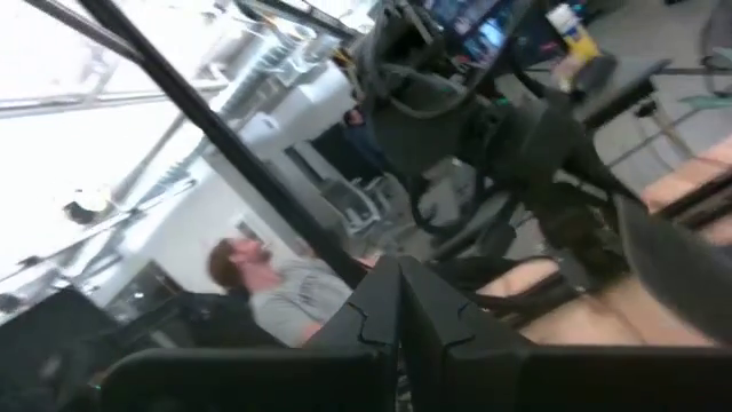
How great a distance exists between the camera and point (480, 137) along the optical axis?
29.6cm

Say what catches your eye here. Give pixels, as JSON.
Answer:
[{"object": "person", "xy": [257, 285]}]

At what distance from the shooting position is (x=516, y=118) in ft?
0.929

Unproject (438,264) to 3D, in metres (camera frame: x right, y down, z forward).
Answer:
(0.218, 0.160, 1.060)

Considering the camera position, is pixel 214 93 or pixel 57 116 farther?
pixel 214 93

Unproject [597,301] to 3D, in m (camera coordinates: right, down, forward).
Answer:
(0.394, 0.155, 0.615)

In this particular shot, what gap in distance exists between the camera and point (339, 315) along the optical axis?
0.223 ft

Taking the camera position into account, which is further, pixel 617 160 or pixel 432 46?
pixel 617 160

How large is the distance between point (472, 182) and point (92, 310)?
2.105 m

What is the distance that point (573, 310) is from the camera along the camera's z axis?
2.089 feet

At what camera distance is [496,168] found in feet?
0.979

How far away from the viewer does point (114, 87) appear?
10.259ft

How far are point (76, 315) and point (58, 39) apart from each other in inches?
75.93

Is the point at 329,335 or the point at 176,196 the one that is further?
the point at 176,196

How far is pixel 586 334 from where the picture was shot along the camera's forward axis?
0.581m

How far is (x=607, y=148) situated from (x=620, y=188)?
115.12 inches

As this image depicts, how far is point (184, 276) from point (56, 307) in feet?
9.112

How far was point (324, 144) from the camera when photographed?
186.03 inches
